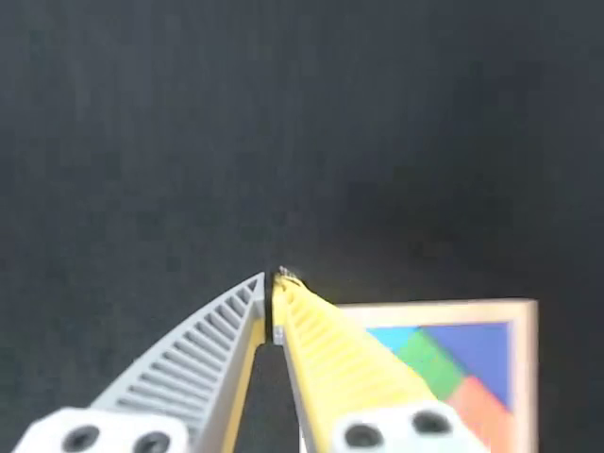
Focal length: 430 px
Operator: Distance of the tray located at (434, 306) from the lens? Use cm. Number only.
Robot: 20.4
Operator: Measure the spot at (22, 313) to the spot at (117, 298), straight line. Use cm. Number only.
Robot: 4.4
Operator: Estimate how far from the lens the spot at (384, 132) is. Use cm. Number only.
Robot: 20.2
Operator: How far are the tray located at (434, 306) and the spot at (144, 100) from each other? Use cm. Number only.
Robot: 16.6
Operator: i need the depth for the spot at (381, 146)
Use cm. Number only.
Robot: 20.3
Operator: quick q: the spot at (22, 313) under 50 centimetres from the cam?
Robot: Yes.
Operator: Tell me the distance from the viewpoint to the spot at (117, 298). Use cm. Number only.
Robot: 20.3
